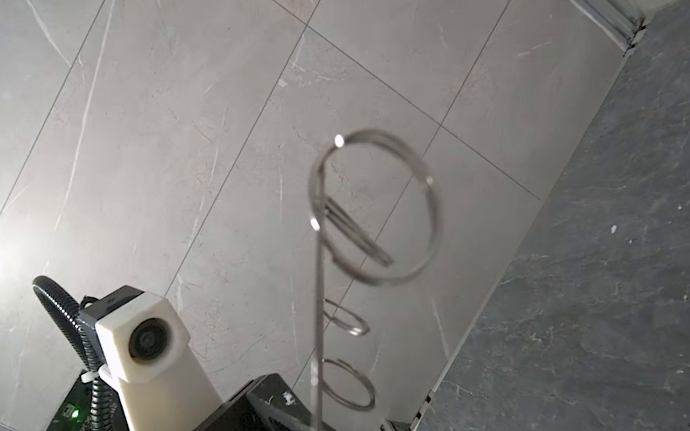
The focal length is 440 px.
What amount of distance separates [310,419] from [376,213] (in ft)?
1.78

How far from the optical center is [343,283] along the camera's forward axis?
724mm

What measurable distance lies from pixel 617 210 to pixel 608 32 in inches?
14.78

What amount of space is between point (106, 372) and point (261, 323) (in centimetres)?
50.5

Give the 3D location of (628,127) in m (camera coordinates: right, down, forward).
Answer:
(0.370, -0.104, 0.620)

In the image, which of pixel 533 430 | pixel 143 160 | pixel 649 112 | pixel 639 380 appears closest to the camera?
pixel 639 380

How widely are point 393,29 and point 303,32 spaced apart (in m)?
0.14

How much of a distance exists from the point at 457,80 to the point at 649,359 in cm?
47.7

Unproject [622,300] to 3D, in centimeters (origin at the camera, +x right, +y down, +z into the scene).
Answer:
(28.9, 8.6, 47.2)

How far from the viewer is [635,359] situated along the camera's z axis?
0.42 metres

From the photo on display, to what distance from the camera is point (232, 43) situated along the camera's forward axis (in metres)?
0.68

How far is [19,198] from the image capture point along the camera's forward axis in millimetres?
621

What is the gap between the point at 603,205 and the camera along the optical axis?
580 mm

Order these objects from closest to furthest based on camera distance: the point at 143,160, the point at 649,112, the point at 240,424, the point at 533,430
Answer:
the point at 240,424 → the point at 533,430 → the point at 649,112 → the point at 143,160

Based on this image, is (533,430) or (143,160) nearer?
(533,430)

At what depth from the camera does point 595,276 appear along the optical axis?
524 millimetres

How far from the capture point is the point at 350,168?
71.8cm

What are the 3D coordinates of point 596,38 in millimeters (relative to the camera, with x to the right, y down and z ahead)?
(411, -266, 791)

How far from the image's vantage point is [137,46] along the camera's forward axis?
0.65m

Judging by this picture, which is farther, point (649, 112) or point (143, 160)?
point (143, 160)

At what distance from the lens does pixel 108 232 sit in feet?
2.12

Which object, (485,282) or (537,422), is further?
(485,282)

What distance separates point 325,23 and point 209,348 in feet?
1.66
